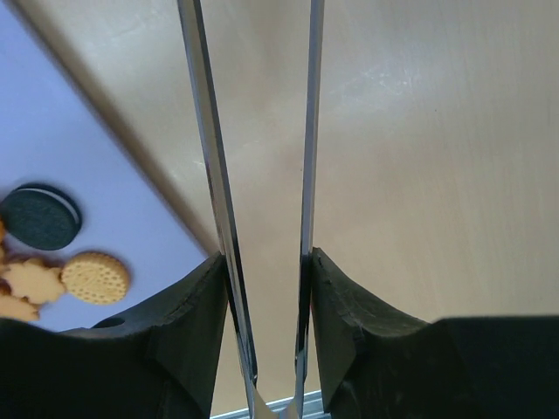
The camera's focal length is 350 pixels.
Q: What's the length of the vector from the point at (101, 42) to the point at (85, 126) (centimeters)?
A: Roughly 4.8 centimeters.
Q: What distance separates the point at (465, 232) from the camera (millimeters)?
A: I'd estimate 260 millimeters.
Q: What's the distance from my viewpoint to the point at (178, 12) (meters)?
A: 0.170 meters.
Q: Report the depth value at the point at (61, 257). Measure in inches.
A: It's 9.8 inches away.
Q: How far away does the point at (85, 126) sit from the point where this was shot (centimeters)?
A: Approximately 19.7 centimeters.
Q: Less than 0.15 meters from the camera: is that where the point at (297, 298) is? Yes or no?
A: No.
